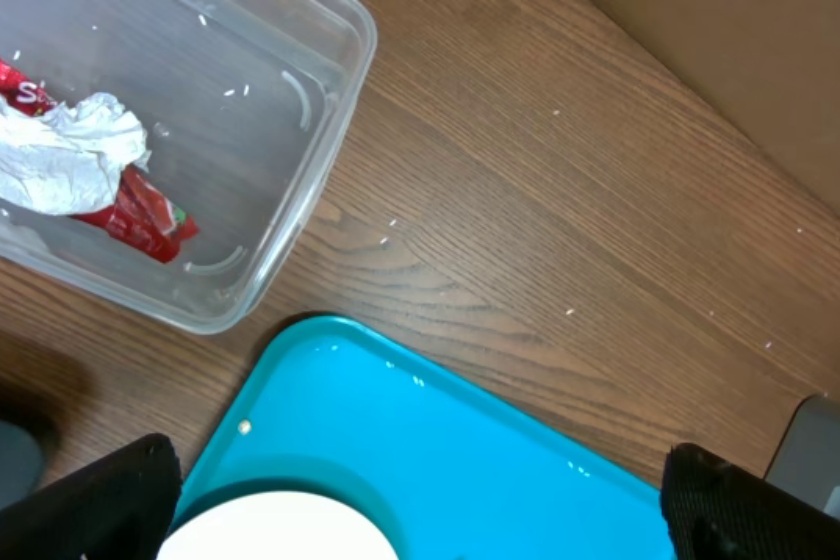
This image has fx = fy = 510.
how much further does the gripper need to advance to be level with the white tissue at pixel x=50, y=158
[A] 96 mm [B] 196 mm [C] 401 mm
[B] 196 mm
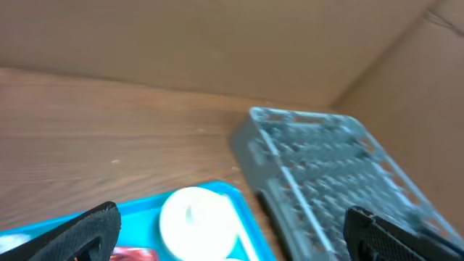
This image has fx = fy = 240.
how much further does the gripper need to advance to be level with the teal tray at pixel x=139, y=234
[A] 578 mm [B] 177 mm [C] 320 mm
[B] 177 mm
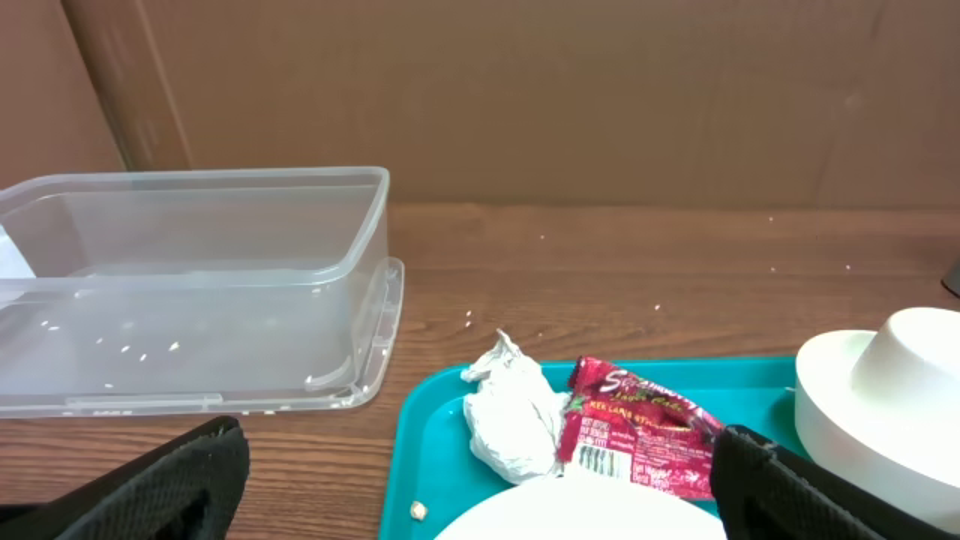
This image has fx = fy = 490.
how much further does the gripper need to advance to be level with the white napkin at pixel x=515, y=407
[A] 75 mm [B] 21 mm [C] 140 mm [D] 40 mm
[C] 140 mm
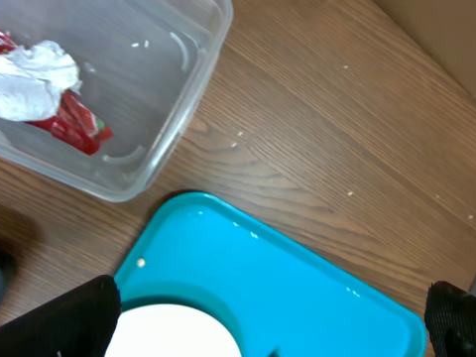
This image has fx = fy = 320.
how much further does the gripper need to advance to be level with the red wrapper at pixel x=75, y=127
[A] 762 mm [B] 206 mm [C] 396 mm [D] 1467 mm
[B] 206 mm
